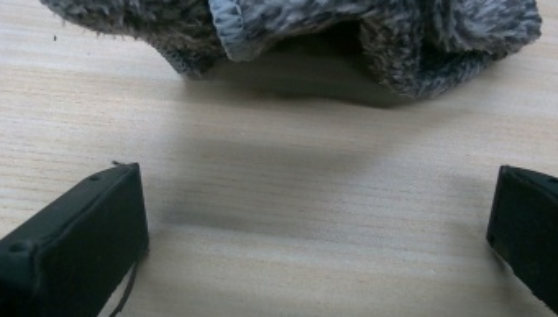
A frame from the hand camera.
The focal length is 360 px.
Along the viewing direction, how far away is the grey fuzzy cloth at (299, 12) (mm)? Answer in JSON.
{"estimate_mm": 75}

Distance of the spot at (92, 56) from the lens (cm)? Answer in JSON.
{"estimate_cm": 12.9}

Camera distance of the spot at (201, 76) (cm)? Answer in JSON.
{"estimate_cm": 12.3}

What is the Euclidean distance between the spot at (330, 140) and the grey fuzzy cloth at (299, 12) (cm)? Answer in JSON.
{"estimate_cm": 4.8}

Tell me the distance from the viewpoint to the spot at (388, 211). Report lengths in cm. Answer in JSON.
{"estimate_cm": 10.3}

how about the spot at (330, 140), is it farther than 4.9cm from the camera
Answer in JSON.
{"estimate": true}

